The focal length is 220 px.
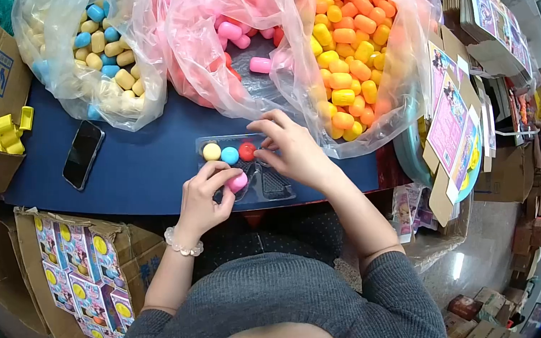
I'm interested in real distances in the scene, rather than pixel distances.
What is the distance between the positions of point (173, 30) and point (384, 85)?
0.391 metres

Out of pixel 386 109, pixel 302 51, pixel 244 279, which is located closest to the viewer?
pixel 244 279

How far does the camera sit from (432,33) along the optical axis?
31.2 cm

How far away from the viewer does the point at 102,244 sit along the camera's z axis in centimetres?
40.3

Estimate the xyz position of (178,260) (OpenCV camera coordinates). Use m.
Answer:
(-0.151, 0.159, 0.330)

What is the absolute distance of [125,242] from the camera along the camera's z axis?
1.246 ft

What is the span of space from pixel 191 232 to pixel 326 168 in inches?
8.97

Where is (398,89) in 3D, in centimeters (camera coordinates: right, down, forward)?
(21.9, -12.5, 31.0)

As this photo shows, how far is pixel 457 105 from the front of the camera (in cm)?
33.1

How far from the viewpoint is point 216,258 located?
1.507 ft

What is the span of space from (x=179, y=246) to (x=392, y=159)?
0.497 meters

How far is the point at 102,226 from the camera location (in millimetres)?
367

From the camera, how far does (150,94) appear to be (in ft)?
1.050

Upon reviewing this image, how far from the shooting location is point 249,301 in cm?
24.5

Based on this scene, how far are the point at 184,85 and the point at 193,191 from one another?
182mm

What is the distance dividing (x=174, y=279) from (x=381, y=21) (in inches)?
24.72

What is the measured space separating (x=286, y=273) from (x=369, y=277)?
0.142m

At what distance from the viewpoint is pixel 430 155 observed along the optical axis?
31.5cm

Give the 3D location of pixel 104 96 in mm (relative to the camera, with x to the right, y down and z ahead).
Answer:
(-323, -135, 326)

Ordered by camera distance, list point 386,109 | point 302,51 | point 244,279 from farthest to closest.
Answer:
1. point 386,109
2. point 302,51
3. point 244,279

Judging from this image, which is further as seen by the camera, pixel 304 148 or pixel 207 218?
pixel 207 218

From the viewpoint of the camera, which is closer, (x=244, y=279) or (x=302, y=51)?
(x=244, y=279)
